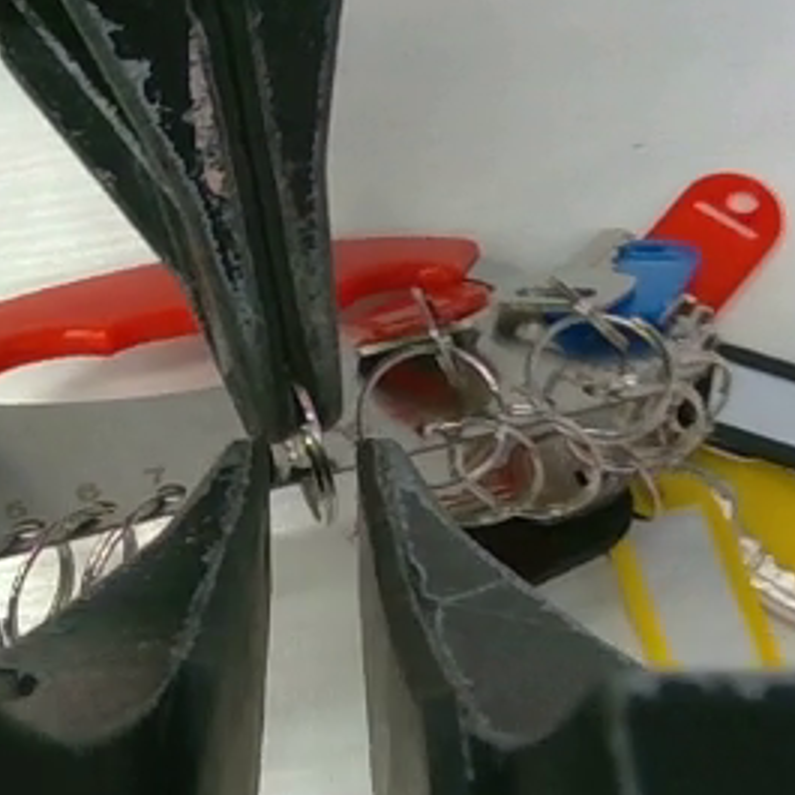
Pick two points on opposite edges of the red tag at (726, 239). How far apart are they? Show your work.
Physical span ≈ 2.0 cm
Edge pixels: (682, 198), (754, 265)
Span in pixels = √((754 - 682)² + (265 - 198)²) = 98 px
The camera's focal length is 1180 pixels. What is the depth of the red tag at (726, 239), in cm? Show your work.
Depth = focal length · physical span / span in pixels = 1180 · 2.0 / 98 = 24.1 cm
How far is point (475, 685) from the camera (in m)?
0.07
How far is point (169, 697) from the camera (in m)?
0.07
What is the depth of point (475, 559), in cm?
10.3
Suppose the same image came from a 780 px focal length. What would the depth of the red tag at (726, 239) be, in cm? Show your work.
Depth = focal length · physical span / span in pixels = 780 · 2.0 / 98 = 15.9 cm
